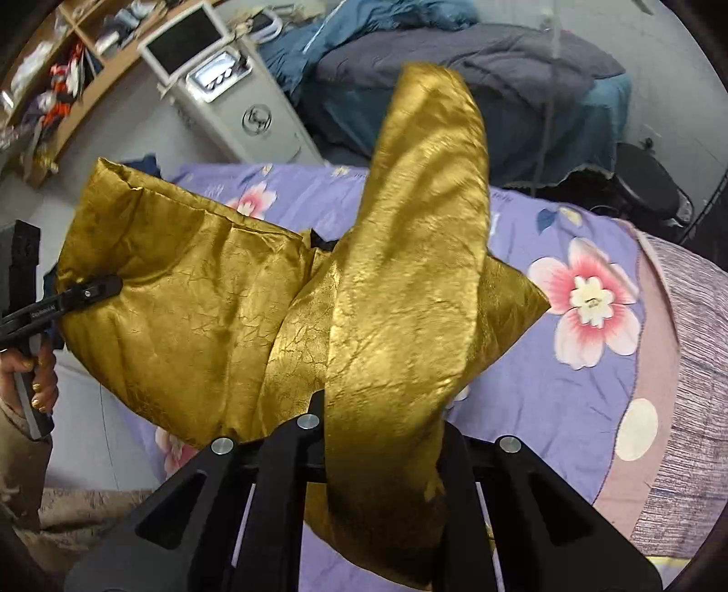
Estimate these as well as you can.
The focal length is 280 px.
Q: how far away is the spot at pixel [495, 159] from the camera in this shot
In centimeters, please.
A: Approximately 70.6 cm.
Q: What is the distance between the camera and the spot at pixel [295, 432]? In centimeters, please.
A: Approximately 7.8 cm.
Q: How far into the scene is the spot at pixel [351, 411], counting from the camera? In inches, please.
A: Approximately 2.8 in.
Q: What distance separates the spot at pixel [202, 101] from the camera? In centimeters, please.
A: Approximately 79.8 cm.
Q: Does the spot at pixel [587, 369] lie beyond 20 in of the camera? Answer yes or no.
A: No.
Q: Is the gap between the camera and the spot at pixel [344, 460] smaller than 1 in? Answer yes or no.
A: No.
